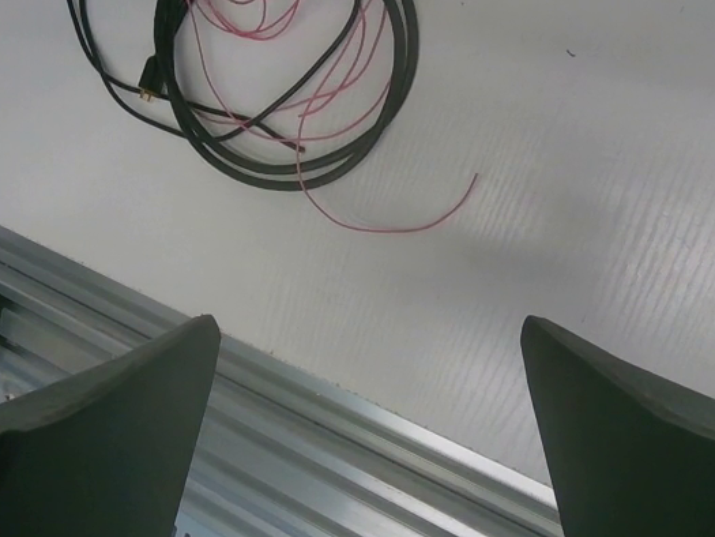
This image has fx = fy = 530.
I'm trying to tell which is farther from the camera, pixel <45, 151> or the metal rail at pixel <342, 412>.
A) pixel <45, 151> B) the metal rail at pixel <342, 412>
A) pixel <45, 151>

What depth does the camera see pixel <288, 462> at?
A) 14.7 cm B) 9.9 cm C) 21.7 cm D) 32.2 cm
D) 32.2 cm

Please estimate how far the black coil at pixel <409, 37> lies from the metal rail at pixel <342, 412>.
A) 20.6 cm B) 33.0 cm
A) 20.6 cm

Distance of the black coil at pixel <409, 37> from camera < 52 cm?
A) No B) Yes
B) Yes

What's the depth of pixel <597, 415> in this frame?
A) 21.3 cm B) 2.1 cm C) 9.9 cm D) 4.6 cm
C) 9.9 cm

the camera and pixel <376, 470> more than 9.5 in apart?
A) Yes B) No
A) Yes

